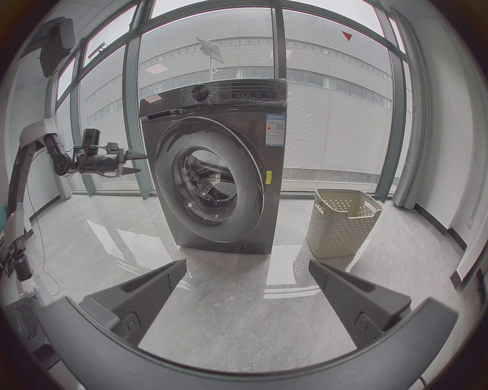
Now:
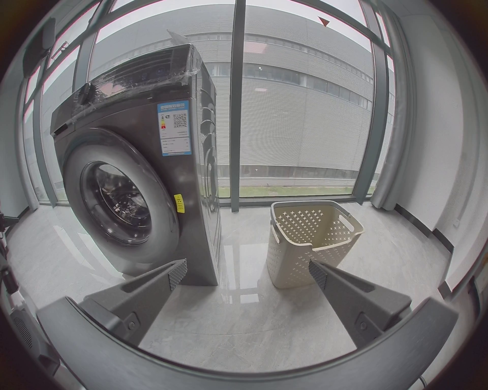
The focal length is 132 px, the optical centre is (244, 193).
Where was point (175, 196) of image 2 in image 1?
[267, 171]
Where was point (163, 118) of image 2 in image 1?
[269, 122]
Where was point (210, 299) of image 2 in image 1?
[265, 265]
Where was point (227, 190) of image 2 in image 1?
hidden
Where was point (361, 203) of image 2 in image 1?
[383, 201]
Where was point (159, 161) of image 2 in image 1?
[259, 149]
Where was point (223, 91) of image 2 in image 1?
hidden
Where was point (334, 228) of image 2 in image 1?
[360, 212]
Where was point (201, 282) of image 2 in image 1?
[257, 251]
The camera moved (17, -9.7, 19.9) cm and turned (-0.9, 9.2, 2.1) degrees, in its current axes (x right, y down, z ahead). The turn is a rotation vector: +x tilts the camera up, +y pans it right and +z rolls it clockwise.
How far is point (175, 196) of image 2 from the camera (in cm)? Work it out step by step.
In image 1: (267, 171)
Lens distortion: too large to triangulate
Depth by eye ≈ 30.2 cm
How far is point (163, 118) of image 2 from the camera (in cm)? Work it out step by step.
In image 1: (269, 122)
Lens distortion: too large to triangulate
Depth by eye ≈ 21.7 cm
